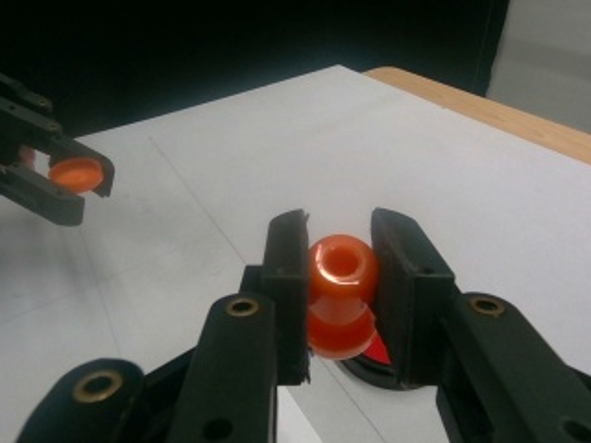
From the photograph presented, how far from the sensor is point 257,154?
0.398 metres

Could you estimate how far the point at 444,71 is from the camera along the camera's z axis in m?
1.160

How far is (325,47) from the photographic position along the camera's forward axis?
0.807m

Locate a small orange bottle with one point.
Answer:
(342, 294)

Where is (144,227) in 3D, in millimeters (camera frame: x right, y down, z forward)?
(-119, 5, 319)

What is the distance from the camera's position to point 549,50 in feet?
4.544

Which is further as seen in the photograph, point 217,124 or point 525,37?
point 525,37

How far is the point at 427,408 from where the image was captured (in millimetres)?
191

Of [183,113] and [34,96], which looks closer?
[34,96]

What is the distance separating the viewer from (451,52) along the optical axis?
1152mm

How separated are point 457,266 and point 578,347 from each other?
7.8 cm

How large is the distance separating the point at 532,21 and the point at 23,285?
1688mm

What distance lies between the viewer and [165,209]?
1.108 ft

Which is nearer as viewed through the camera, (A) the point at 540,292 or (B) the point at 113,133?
(A) the point at 540,292

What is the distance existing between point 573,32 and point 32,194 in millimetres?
1645

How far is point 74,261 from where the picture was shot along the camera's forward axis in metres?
0.296

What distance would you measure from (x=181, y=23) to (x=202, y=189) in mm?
363

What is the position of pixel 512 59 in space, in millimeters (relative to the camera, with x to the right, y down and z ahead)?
(830, -618, 1505)
